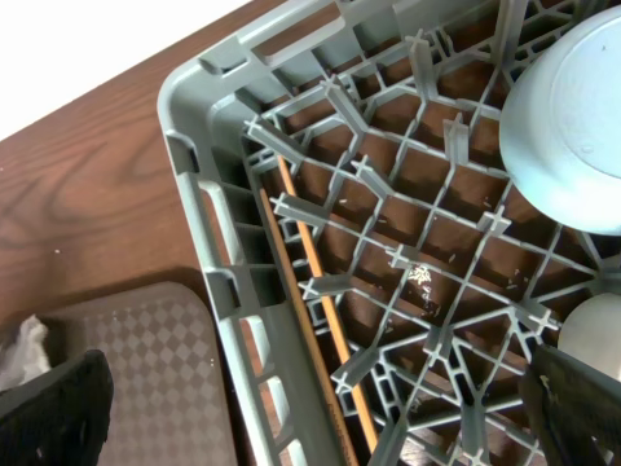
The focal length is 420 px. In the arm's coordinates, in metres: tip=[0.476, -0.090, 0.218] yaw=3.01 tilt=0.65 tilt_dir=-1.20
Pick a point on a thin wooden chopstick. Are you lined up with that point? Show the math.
Thin wooden chopstick: pixel (368, 425)
Going straight down, the gripper lands at: (414, 319)
Offset right in the image ≈ -0.032 m
Offset up in the image ≈ -0.073 m
Image right, in the arm's axes = (cos(yaw), sin(yaw)) = (cos(3.01), sin(3.01)) = (-0.991, 0.131)
Image up, in the arm's axes = (-sin(yaw), cos(yaw)) = (-0.131, -0.991)
Move = offset right × image right + offset up × image up = -0.032 × (-0.991, 0.131) + (-0.073) × (-0.131, -0.991) = (0.041, 0.068) m
Target = tip + move = (0.476, -0.090) + (0.041, 0.068) = (0.517, -0.022) m
Length of the move = √(0.041² + 0.068²) = 0.079 m
Lined up (within 0.02 m)? 0.079 ≥ 0.02, so no
